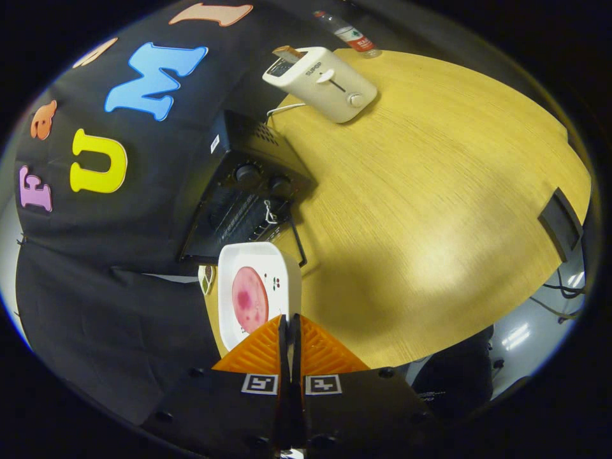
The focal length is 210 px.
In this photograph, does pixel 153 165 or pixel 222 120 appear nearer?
pixel 222 120

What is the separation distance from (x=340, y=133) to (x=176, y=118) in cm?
55.1

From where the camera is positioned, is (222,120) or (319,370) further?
(222,120)

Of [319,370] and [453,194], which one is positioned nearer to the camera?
[319,370]

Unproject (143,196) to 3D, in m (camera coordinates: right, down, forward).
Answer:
(-0.660, -0.161, 0.628)

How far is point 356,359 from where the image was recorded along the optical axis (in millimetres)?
82

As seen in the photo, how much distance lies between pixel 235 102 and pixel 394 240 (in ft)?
2.21

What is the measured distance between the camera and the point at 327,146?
0.40m

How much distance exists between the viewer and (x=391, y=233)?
0.27 metres

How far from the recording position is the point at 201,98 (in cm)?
46.6

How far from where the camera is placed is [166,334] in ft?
2.04

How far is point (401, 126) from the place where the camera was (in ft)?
0.93

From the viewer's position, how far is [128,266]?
828 mm

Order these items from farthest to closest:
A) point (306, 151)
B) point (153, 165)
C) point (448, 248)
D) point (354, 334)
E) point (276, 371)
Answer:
1. point (153, 165)
2. point (306, 151)
3. point (354, 334)
4. point (448, 248)
5. point (276, 371)

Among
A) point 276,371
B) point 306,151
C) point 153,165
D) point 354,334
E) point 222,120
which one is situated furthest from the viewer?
point 153,165

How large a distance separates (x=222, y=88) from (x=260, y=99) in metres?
0.14

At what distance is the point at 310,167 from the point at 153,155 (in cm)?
58.7

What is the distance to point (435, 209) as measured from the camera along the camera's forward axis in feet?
0.75

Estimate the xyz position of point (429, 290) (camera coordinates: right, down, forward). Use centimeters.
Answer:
(14.8, 8.2, 20.2)

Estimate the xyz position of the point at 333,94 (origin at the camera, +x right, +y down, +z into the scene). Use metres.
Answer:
(0.050, -0.262, 0.271)

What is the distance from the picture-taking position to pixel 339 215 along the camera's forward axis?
13.57 inches

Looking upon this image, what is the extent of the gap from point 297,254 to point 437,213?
0.846 ft

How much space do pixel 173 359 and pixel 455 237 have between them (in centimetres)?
103.2
